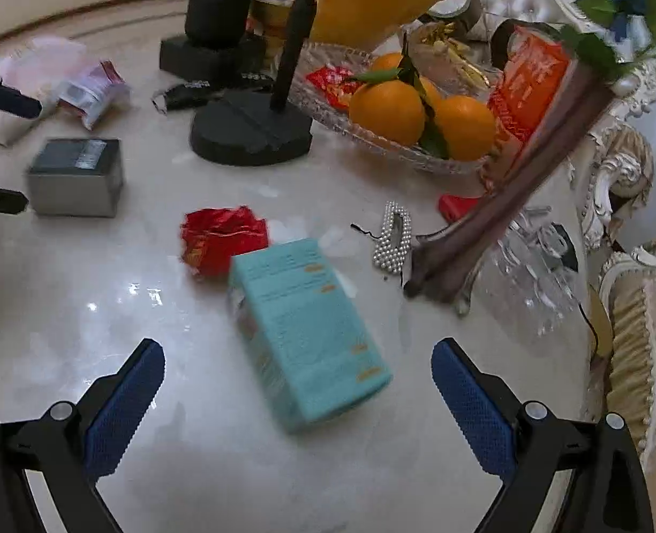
The teal carton at pixel [307, 324] is at a depth of 14.7 cm.
Relative to the camera, the vase at pixel [499, 222] sits at a depth of 19.8 cm.
The segment joining the teal carton at pixel [307, 324] and the red wrapper at pixel [224, 238] has a length of 6.8 cm.
Depth comparison of the spot at pixel [116, 482] and the spot at pixel [180, 344]: the farther is the spot at pixel [180, 344].
In this photo, of the spot at pixel [446, 121] and the red wrapper at pixel [224, 238], the more distant one is the spot at pixel [446, 121].
Out of the spot at pixel [118, 476] and the spot at pixel [84, 204], the one further from the camera is the spot at pixel [84, 204].
From the viewpoint of this photo, the spot at pixel [213, 203] is 23.2 cm away.
From where the picture was taken, the spot at pixel [556, 300] is about 24.5 cm away.
